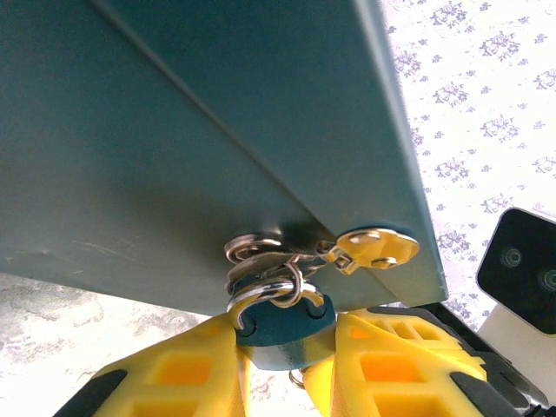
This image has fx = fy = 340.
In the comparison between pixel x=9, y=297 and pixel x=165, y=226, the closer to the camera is pixel x=165, y=226.
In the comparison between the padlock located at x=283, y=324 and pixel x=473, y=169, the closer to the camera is the padlock located at x=283, y=324.
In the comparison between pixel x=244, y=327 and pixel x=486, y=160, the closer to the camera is pixel x=244, y=327.
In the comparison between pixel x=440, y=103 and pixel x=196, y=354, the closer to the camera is pixel x=196, y=354.
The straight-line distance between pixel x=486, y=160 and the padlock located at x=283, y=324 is 54.3 centimetres.
